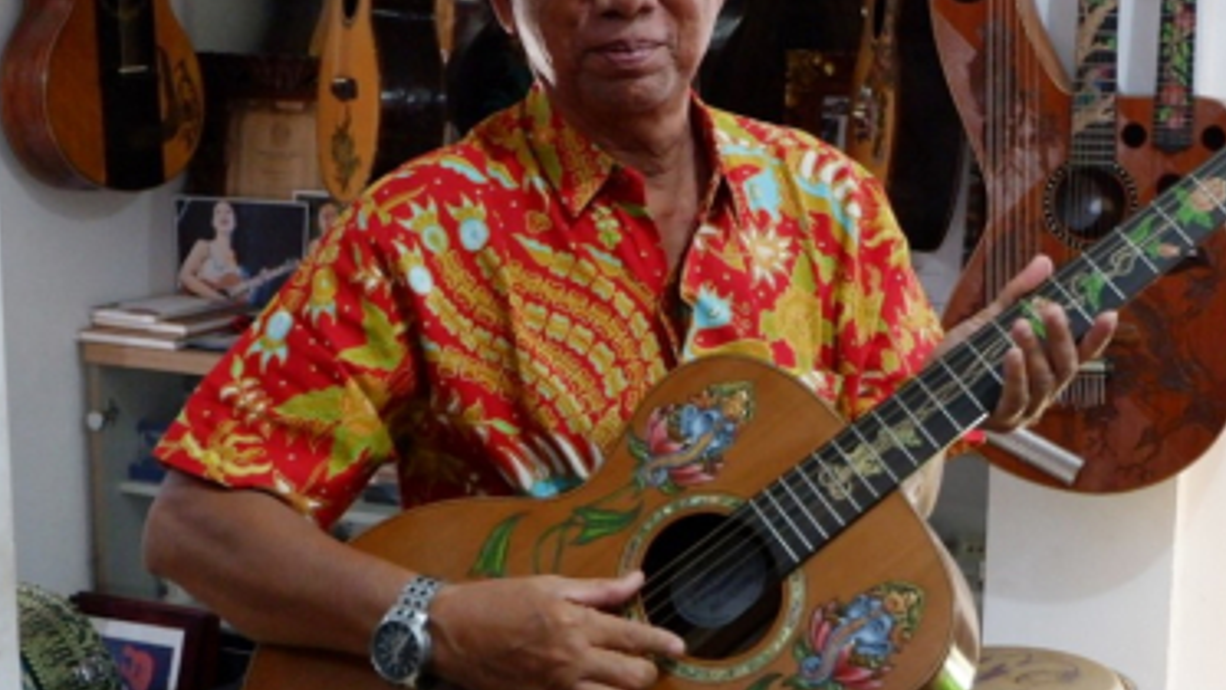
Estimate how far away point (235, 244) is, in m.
3.785
